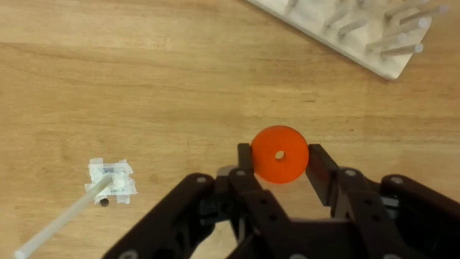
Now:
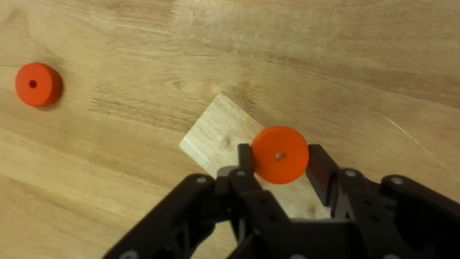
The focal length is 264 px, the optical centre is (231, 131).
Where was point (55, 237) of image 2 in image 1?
[66, 90]
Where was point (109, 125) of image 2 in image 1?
out of view
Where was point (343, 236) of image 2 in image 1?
on the gripper
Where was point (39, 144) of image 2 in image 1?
out of view
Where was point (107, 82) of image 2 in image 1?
out of view
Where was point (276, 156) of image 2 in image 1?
moved
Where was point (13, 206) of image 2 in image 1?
[13, 72]
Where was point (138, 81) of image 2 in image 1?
out of view
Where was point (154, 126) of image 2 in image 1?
out of view
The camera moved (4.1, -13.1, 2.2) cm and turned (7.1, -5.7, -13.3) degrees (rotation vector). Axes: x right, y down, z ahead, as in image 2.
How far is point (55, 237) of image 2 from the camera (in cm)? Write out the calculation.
Same point in image 1: (66, 90)
Lens distortion: small
Corrected for the turn = (66, 90) rotated by (-7.1, 5.7, 13.3) degrees = (112, 93)
Shift in y = 93 − 237 = -144 px
Pixels from centre = 93 − 131 = -38 px
Depth = (focal length × move down − pixels from centre × move ahead) ÷ shift = (264 × (-13.1) − (-38) × 2.2) ÷ (-144) = (-3458.4 − (-83.6)) ÷ (-144) = -3374.8 ÷ (-144) = 23.4 cm
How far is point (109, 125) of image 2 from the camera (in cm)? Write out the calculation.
Same point in image 1: out of view, so can't triangulate
Estimated depth ≈ 22.4 cm
